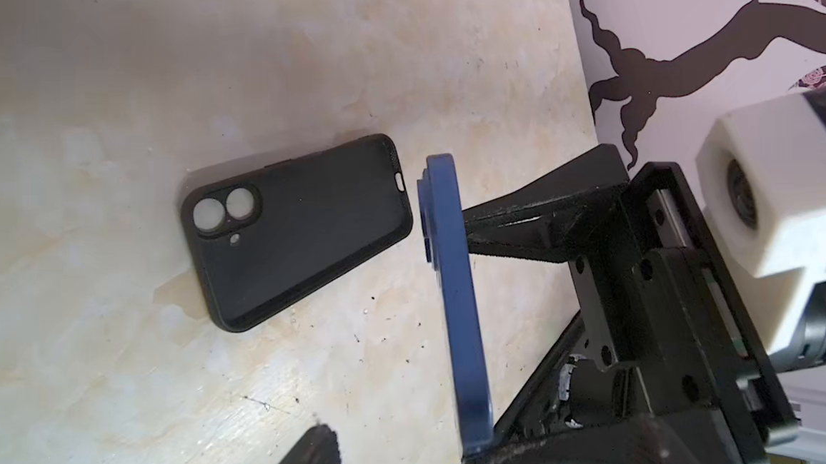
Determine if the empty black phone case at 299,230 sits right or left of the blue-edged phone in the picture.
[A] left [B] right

A

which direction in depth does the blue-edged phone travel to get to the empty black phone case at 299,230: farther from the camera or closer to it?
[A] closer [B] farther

B

